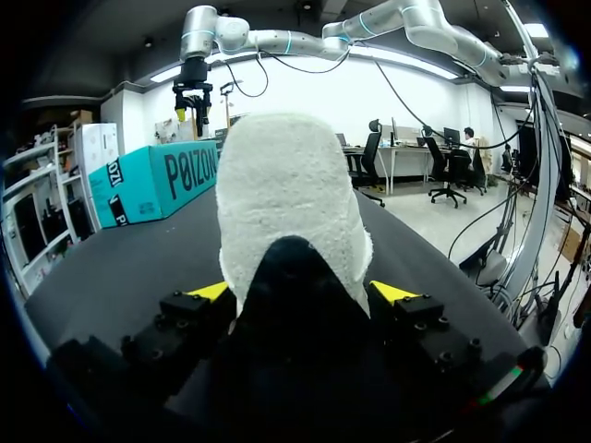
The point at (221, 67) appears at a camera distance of 7.8 ft.
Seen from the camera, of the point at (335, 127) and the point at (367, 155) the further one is the point at (335, 127).
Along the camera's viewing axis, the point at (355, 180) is 7.0 ft out.
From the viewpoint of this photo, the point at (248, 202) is 0.2 ft away.
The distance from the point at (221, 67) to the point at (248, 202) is 12.1 ft.
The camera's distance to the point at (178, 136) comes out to 8.9 ft.
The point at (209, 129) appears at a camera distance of 8.7 ft.
